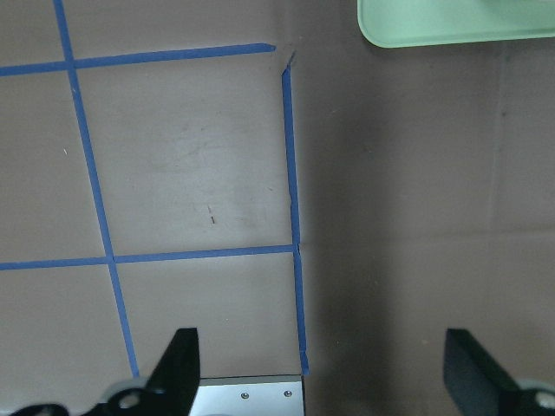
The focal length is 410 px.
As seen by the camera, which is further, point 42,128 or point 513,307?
point 513,307

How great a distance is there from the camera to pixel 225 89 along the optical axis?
462 mm

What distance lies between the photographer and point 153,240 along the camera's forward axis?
1.706 ft

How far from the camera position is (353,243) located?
1.698 ft

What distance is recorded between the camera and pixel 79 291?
54.4 centimetres

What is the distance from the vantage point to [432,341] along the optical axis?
1.834 ft

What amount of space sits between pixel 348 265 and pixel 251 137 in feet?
0.675

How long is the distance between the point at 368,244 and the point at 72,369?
1.503 ft

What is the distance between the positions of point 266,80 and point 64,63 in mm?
228

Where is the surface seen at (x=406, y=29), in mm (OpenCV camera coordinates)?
(132, -195, 441)

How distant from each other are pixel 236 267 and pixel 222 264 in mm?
18

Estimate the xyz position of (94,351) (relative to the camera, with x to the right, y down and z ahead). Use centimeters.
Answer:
(-26.9, 20.4, 57.3)

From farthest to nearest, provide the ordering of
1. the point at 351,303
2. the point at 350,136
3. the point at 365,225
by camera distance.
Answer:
the point at 351,303 → the point at 365,225 → the point at 350,136

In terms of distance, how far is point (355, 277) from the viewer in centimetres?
53.2

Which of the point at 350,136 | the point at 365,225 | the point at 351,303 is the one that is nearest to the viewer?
the point at 350,136

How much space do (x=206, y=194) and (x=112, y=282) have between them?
0.181 meters

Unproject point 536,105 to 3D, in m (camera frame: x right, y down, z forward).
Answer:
(0.288, -0.117, 0.462)

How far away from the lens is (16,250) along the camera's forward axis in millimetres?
527

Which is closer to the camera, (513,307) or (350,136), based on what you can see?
(350,136)

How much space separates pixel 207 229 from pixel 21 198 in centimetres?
23.5

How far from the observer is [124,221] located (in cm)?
51.2

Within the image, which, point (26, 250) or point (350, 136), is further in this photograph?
point (26, 250)

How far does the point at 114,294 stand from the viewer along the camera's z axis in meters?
0.545
